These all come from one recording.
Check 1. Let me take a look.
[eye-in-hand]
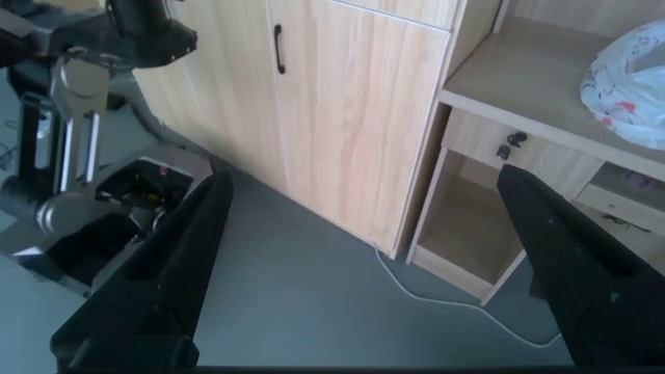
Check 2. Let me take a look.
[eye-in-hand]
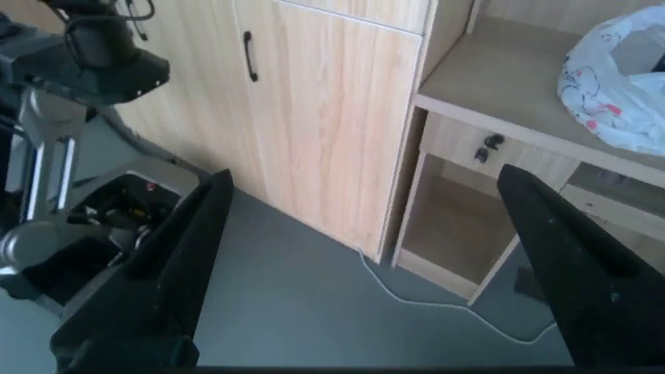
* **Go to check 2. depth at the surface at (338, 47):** 0.64 m
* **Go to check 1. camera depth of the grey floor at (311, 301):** 0.99 m
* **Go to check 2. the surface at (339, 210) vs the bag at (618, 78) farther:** The surface at (339, 210)
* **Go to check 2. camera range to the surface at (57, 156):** 0.68 m
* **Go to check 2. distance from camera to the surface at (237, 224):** 1.14 m
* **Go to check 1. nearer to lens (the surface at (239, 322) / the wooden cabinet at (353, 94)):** The wooden cabinet at (353, 94)
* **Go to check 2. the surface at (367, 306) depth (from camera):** 0.99 m
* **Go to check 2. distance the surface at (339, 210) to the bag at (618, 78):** 0.65 m
